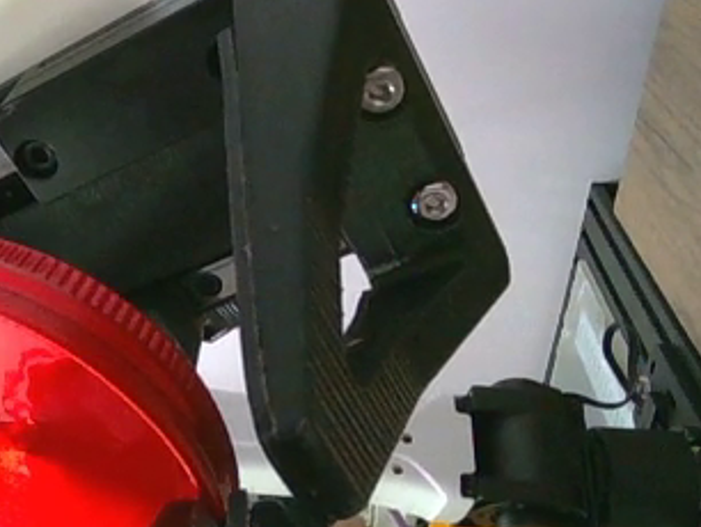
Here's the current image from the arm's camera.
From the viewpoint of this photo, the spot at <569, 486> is 0.52 m away.
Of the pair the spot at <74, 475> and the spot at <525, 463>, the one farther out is the spot at <525, 463>.
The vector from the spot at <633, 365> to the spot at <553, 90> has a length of 0.23 m.
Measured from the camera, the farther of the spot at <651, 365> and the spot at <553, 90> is the spot at <553, 90>.
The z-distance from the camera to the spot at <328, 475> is 0.10 m.
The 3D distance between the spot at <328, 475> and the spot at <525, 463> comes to 0.44 m.
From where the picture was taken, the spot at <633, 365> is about 0.68 m away.
